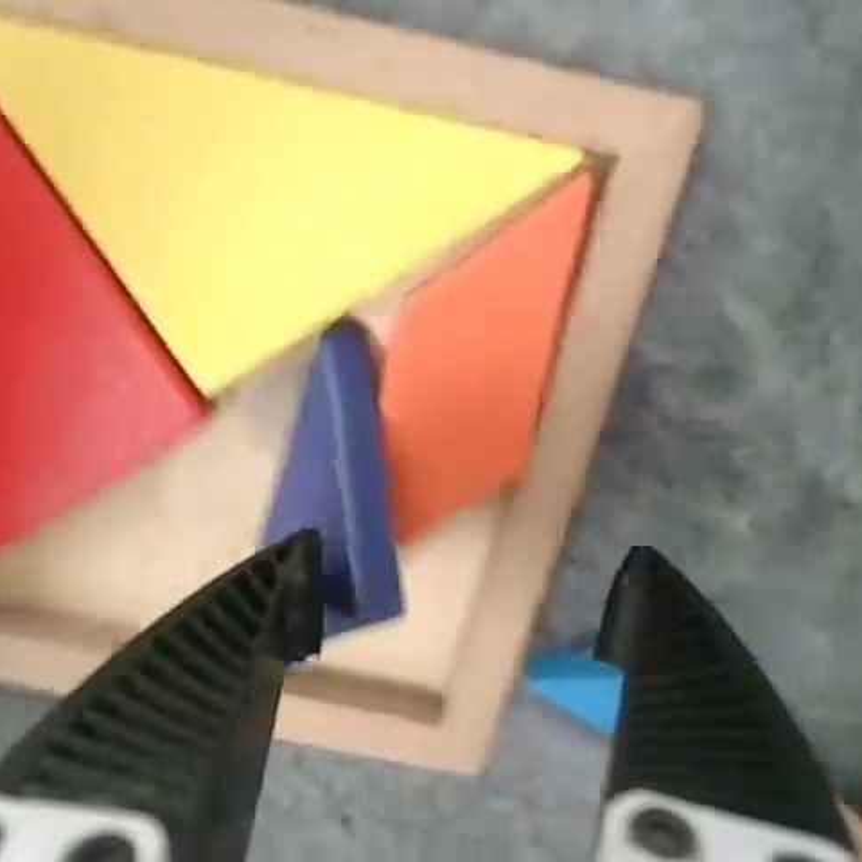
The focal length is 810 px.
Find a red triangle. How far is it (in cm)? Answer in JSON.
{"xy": [2, 342], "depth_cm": 12.9}
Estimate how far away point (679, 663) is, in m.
0.097
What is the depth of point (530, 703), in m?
0.153
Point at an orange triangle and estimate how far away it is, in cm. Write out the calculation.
Location: (487, 378)
Endpoints: (389, 331), (554, 373)
Size in pixels = sqrt((554 - 389)^2 + (373 - 331)^2) = 170 px
Real size ≈ 2.8 cm
Distance = focal length * real size / size in pixels = 810 * 2.8 / 170 = 13.3 cm
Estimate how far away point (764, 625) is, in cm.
14.7
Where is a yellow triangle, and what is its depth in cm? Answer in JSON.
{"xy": [245, 216], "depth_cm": 12.4}
